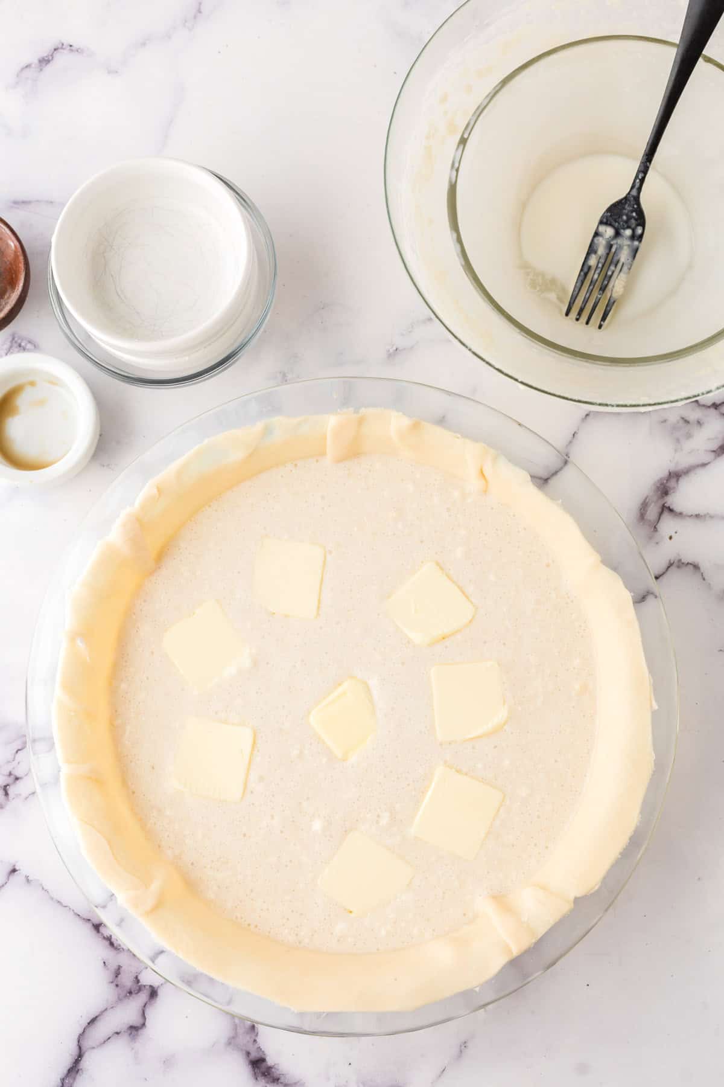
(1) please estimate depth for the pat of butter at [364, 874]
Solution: 58.3 cm
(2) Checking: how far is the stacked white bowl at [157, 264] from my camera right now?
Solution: 61.6 cm
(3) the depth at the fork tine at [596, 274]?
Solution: 56.7 cm
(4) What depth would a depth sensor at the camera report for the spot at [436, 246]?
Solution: 55.6 cm
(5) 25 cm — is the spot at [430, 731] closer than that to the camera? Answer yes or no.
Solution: no
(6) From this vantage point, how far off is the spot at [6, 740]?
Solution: 63.0 cm
